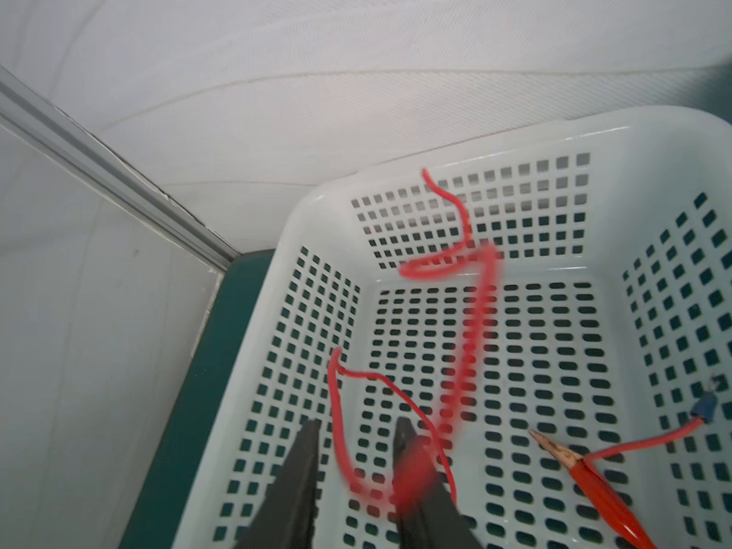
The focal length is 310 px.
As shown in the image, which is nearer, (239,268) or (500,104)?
(500,104)

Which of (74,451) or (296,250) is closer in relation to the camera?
(296,250)

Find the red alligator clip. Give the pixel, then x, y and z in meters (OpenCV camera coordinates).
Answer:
[603, 497], at (0.124, 0.109, 0.171)

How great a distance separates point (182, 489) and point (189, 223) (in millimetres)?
290

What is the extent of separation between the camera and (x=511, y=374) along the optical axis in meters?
0.230

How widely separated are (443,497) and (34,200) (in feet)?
1.391

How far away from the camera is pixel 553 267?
24.6cm

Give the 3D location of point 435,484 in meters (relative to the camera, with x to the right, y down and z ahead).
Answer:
(0.015, 0.044, 0.071)

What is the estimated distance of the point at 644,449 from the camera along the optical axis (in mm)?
179

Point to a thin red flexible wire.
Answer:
(472, 327)

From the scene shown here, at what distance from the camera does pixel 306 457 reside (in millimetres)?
77

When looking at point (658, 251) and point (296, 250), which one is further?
point (296, 250)

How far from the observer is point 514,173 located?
205 mm

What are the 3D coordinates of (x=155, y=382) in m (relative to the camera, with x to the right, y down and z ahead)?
(-0.267, 0.127, 0.384)

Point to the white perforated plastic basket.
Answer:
(539, 137)

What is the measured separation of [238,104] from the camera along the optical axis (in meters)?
0.254

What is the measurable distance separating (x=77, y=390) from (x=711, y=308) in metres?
0.494

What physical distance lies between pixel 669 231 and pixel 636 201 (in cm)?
2.8

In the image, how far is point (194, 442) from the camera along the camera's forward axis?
0.329m

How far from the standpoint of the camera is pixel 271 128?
0.886 ft
